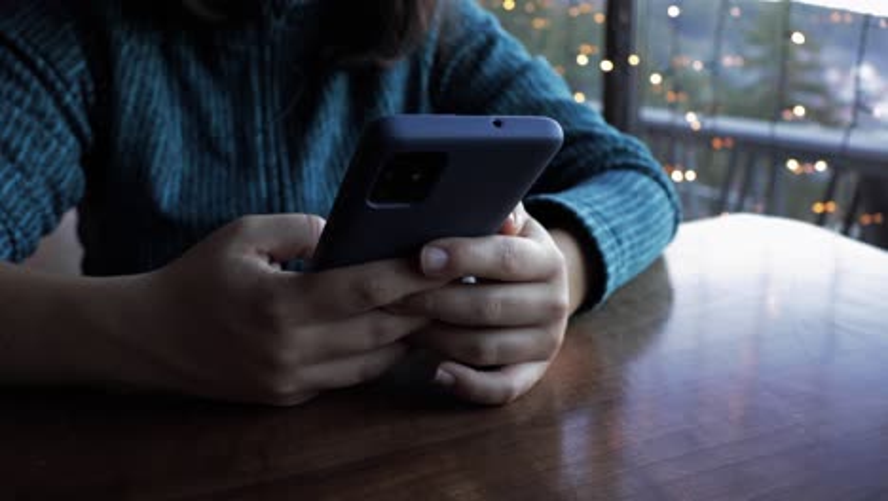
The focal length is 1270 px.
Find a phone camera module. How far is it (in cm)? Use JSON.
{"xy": [408, 177], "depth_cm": 50.9}
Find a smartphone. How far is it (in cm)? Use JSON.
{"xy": [433, 183], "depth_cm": 51.2}
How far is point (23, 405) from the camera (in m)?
0.56
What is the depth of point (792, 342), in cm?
64.6
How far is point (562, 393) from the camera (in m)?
0.59
